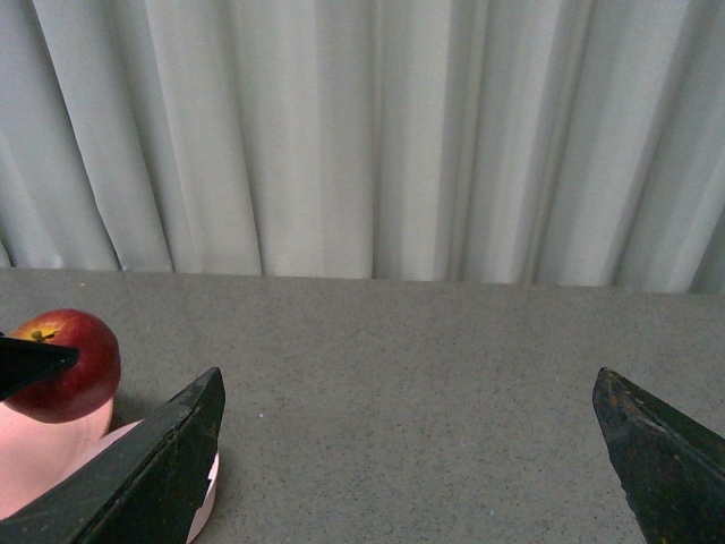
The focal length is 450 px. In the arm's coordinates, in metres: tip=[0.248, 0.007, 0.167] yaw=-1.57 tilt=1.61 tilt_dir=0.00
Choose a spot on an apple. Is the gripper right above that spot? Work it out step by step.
Apple: pixel (82, 388)
Going straight down, the gripper lands: below the image
Error right in the image ≈ -0.185 m
Error up in the image ≈ 0.134 m
Image right, in the arm's axes = (cos(yaw), sin(yaw)) = (cos(-1.57), sin(-1.57)) = (0.001, -1.000)
Image up, in the arm's axes = (-sin(yaw), cos(yaw)) = (1.000, 0.001)
Move = error right · image right + error up · image up = -0.185 · (0.001, -1.000) + 0.134 · (1.000, 0.001) = (0.134, 0.185) m
Goal = tip + move = (0.248, 0.007) + (0.134, 0.185) = (0.382, 0.192) m
Distance to move = √(0.134² + 0.185²) = 0.228 m
Lined up (within 0.02 m)? 0.228 ≥ 0.02, so no
